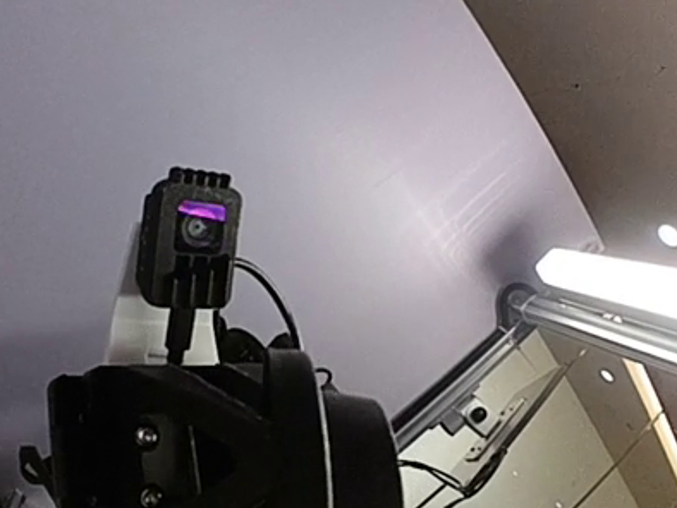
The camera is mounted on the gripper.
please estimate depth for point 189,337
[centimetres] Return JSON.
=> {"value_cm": 22.9}
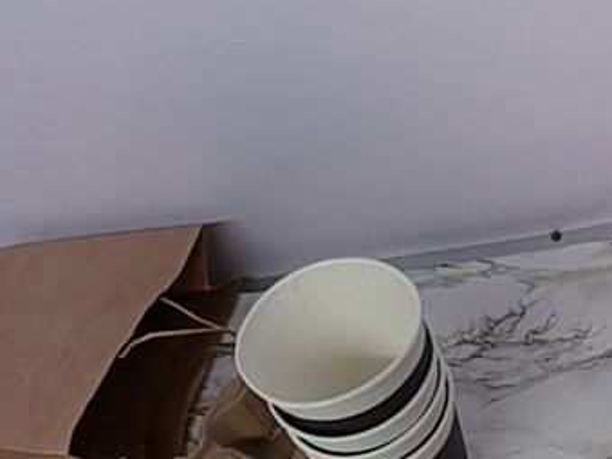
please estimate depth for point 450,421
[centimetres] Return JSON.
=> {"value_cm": 30.1}
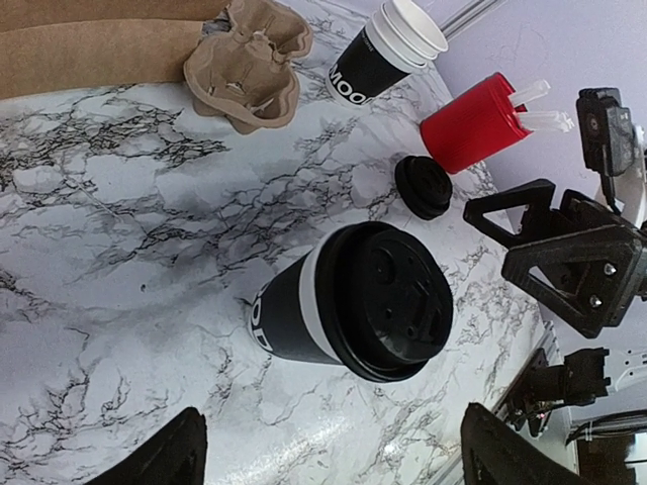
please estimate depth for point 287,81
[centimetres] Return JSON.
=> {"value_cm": 30.4}
